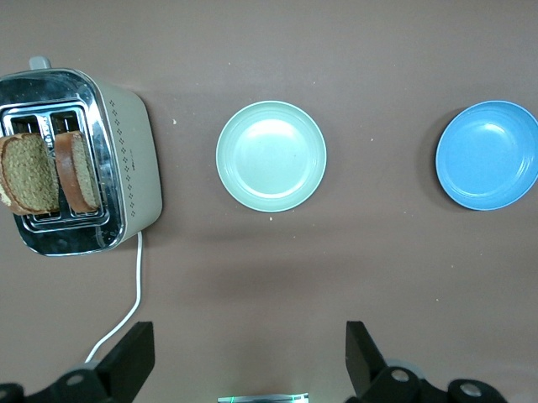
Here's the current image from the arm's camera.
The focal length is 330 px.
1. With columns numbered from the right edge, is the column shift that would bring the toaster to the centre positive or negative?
negative
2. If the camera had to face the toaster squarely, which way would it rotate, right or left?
left
